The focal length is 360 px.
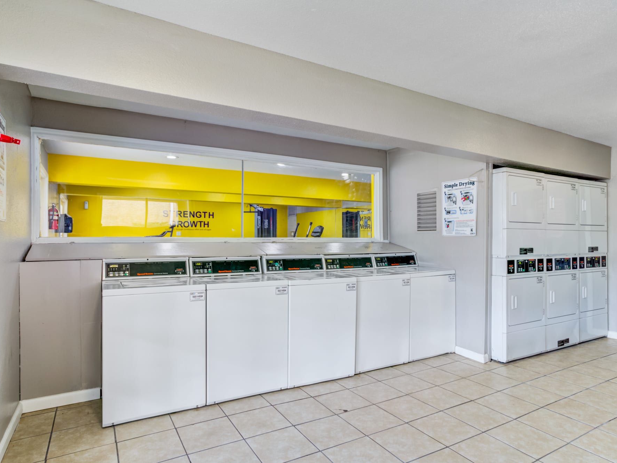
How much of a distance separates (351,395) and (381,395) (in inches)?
10.2

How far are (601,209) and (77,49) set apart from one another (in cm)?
593

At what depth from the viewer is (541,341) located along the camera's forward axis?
4158 mm

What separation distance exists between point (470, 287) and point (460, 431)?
184cm

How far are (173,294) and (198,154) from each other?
164 cm

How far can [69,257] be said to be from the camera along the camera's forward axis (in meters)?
3.03

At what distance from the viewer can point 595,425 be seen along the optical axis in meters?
2.60

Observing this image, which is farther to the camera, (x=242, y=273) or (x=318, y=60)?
(x=242, y=273)

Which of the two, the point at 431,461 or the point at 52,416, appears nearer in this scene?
the point at 431,461

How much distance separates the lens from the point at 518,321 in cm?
393

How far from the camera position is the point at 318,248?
4.24m

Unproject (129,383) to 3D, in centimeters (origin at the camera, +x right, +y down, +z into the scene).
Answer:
(-127, 108, 261)

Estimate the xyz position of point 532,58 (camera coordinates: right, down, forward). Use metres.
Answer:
(1.52, -1.18, 2.45)

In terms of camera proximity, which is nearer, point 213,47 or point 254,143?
point 213,47

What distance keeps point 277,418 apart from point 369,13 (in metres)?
2.73

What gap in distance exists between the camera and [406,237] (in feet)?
15.7

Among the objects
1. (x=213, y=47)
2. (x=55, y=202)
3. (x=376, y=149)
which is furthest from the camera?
(x=376, y=149)

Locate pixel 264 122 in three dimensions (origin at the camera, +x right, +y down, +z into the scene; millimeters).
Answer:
(-315, -784, 2619)

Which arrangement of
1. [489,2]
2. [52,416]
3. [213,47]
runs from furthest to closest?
[52,416] → [213,47] → [489,2]

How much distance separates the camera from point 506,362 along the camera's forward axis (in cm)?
387

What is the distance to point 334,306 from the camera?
11.1ft

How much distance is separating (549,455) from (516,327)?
1868mm

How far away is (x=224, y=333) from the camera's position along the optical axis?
2916 millimetres
